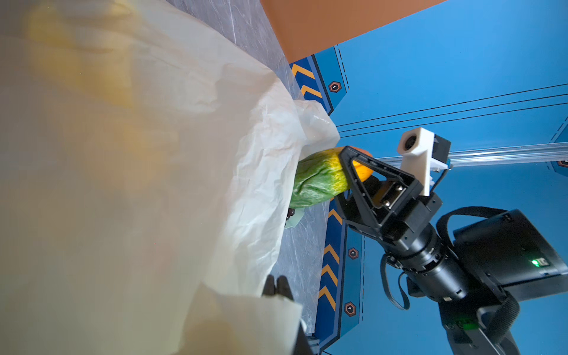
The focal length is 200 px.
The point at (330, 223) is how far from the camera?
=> about 958 millimeters
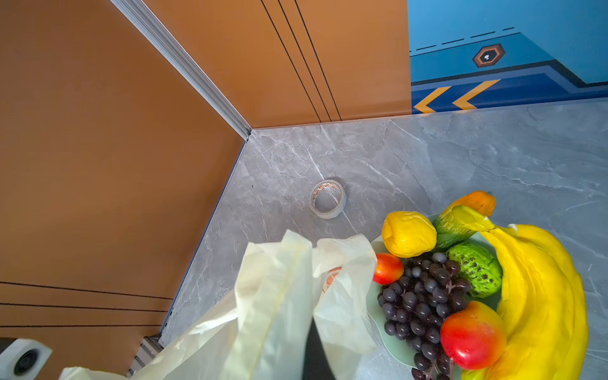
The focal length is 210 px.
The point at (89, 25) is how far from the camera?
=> about 494 millimeters
